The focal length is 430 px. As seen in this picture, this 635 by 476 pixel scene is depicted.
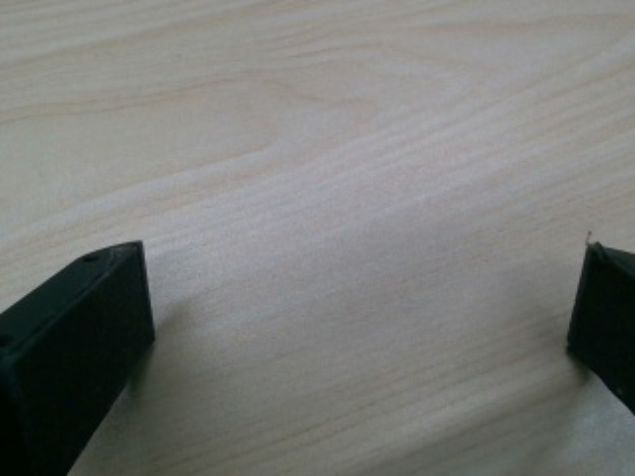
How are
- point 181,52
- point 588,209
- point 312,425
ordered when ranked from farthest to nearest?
point 181,52
point 588,209
point 312,425

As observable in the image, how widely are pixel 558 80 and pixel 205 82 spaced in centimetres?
10.9

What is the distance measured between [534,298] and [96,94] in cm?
13.7

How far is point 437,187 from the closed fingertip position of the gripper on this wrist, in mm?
30

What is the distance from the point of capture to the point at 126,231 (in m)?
0.111

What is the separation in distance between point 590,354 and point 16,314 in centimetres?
10.2

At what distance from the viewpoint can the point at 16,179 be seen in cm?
11.9

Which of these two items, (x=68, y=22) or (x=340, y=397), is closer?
(x=340, y=397)

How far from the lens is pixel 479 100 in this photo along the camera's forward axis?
0.128m

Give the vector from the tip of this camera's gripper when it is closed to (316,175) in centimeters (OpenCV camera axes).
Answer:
(-1.1, -2.5, 0.4)

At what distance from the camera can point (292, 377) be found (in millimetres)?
94

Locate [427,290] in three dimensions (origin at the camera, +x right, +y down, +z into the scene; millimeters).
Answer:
(26, 12, 102)

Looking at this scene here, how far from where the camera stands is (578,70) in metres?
0.133

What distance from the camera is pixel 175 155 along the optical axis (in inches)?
4.77

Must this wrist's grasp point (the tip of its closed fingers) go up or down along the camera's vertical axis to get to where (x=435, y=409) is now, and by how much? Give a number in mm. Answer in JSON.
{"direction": "down", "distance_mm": 29}

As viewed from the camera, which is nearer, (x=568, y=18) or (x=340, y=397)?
(x=340, y=397)

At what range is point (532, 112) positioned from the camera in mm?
126

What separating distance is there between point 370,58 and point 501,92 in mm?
42

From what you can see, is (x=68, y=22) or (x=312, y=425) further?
(x=68, y=22)

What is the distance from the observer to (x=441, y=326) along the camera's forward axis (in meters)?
0.098

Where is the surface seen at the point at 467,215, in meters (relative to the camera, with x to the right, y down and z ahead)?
(0.039, -0.006, 0.111)

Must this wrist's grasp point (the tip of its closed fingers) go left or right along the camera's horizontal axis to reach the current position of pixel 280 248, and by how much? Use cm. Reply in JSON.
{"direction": "left", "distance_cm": 2.0}

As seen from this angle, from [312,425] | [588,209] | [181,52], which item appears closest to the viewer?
[312,425]

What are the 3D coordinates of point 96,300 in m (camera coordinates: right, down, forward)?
(-0.035, 0.010, 0.069)

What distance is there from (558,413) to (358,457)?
1.70 inches

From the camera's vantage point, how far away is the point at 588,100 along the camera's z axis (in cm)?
12.7

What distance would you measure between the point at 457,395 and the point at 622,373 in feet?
0.101
